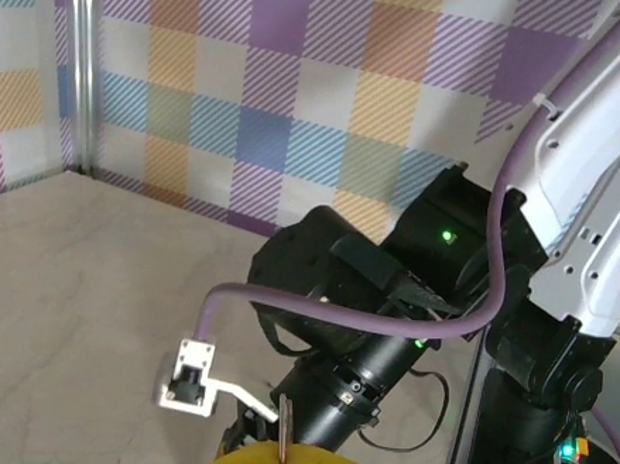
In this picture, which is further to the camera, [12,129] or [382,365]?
[12,129]

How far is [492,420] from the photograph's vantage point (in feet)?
1.629

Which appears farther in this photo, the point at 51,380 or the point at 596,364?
the point at 51,380

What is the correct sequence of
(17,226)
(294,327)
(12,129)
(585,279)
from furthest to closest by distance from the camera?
(12,129) > (17,226) > (585,279) > (294,327)

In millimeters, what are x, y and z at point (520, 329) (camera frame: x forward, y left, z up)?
(453, -170, -79)

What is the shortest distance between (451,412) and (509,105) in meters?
0.404

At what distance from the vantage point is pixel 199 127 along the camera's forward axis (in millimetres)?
914

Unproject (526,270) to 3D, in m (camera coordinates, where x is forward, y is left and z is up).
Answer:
(0.330, -0.126, -0.023)

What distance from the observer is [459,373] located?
0.606 meters

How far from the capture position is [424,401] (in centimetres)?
55.2

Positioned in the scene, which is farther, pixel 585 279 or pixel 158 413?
pixel 158 413

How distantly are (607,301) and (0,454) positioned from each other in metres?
0.477

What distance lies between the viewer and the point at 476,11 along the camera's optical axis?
2.330 ft

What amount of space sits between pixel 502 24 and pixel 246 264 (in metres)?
0.439

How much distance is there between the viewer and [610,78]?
335 millimetres

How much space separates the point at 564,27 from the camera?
0.681 metres

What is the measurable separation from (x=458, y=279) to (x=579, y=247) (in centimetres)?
16.0

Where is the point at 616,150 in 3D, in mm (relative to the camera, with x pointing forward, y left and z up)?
(342, -182, 48)

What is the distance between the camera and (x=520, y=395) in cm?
47.4

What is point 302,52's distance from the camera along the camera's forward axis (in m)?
0.811

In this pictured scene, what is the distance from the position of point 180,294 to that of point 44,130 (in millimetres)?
464

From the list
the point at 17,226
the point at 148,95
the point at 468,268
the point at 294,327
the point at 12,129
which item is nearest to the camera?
the point at 294,327

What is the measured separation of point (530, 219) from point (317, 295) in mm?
136
